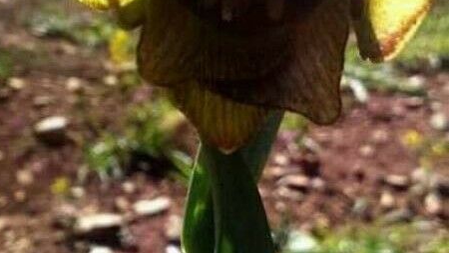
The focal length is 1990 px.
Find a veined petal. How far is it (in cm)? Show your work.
Pixel: (253, 34)
Opposite edges: (146, 18), (345, 42)
Size in the image = sqrt((345 - 146)^2 + (42 - 18)^2) = 200 px
Real size ≈ 2.3 cm
Depth = focal length * real size / size in the image = 1990 * 2.3 / 200 = 22.9 cm
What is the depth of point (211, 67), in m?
0.227
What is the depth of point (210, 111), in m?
0.227
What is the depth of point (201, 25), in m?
0.233
